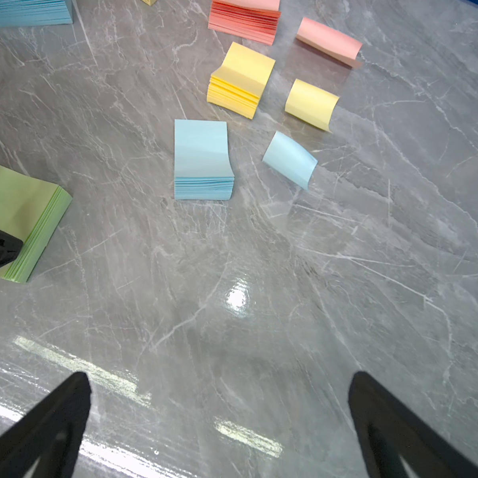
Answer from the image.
Operator: Suppose the green page at x=3, y=198 and the curled blue page at x=285, y=156 swapped positions. From the camera's view, which side of the curled blue page at x=285, y=156 would the green page at x=3, y=198 sit on, right or left?
Robot: right
Operator: If you read the photo like a line of English text, does the pink page at x=322, y=37 come after or before the middle?
Robot: after
Operator: Measuring in pixels up from the bottom edge of the photo, is the green page at x=3, y=198 at a greater height than the pink page at x=322, y=37?
Robot: no
Operator: If crop_x is updated from the green page at x=3, y=198's center x to the curled blue page at x=285, y=156's center x, does the crop move toward the right or left?
Robot: right
Operator: To protect a centred gripper from the curled yellow page at x=312, y=103, on which side should a bumper pad go, right or left?
Robot: right
Operator: Scanning this photo from bottom to top, which of the pink page at x=322, y=37 or the curled blue page at x=285, y=156 do you reach last?
Robot: the pink page
